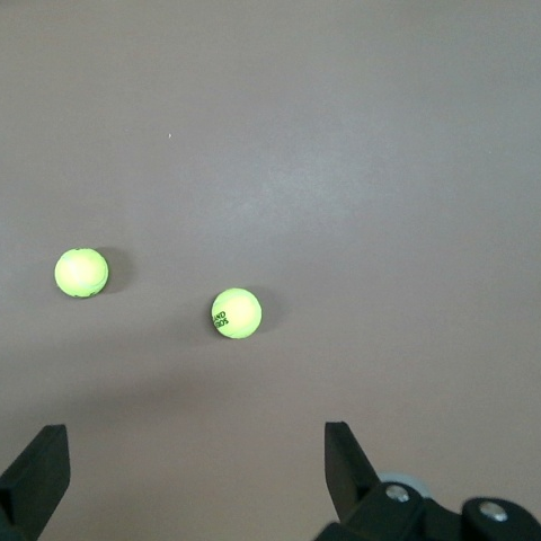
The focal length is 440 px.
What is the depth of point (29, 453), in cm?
12.6
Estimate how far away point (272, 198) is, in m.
0.616
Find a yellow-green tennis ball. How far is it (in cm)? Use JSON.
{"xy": [237, 309], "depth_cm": 56.6}
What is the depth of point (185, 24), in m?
0.601
